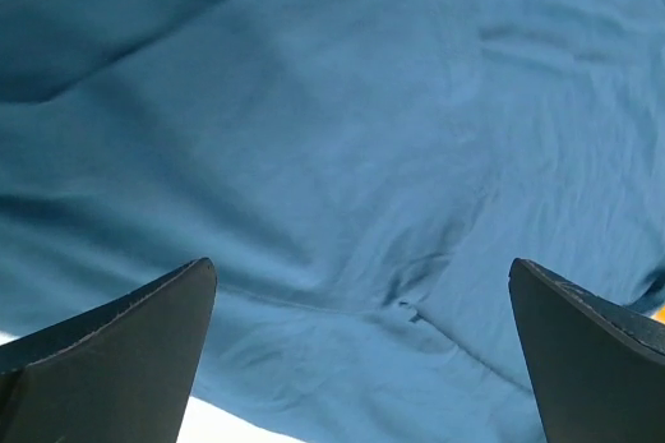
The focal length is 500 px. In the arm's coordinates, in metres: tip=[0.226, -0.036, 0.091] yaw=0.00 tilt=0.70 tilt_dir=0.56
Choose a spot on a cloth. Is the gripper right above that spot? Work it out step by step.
Cloth: pixel (360, 101)
Going straight down, the gripper lands at: (249, 170)
Error right in the image ≈ 0.056 m
Error up in the image ≈ 0.018 m
Image right, in the arm's axes = (cos(yaw), sin(yaw)) = (cos(0.00), sin(0.00)) = (1.000, 0.000)
Image up, in the arm's axes = (-sin(yaw), cos(yaw)) = (0.000, 1.000)
Move = error right × image right + error up × image up = 0.056 × (1.000, 0.000) + 0.018 × (0.000, 1.000) = (0.056, 0.018) m
Goal = tip + move = (0.226, -0.036) + (0.056, 0.018) = (0.282, -0.018) m
Distance to move = √(0.056² + 0.018²) = 0.059 m
Lined up (within 0.02 m)? 0.059 ≥ 0.02, so no
